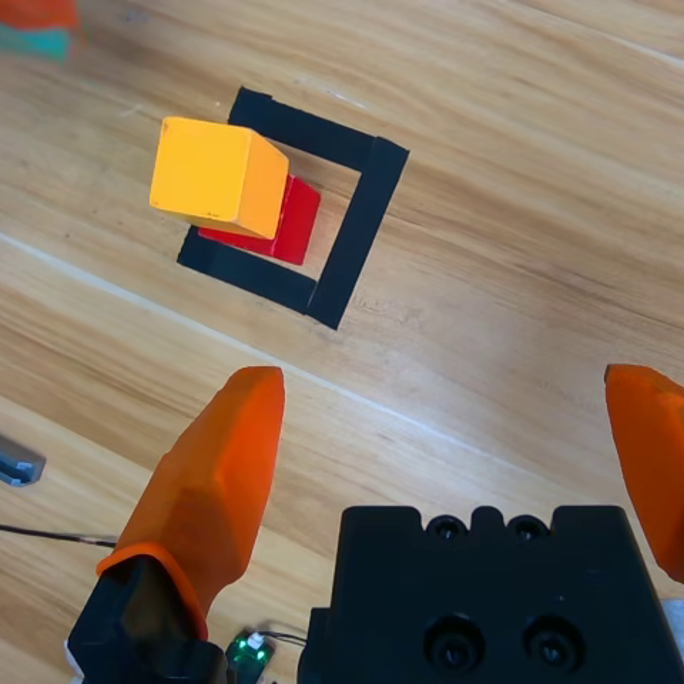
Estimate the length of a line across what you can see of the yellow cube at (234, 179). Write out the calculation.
True span ≈ 5.3 cm
Edges: (156, 165), (284, 188)
Span in the image = √((284 − 156)² + (188 − 165)²) = 130 px
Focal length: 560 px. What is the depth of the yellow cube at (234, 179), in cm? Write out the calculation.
Depth = focal length × true span ÷ span in the image = 560 × 5.3 ÷ 130 = 22.8 cm
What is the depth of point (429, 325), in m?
0.295
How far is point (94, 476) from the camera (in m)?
0.329
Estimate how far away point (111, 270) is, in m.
0.321
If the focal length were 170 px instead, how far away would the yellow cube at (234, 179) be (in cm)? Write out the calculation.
Depth = focal length × true span ÷ span in the image = 170 × 5.3 ÷ 130 = 6.9 cm
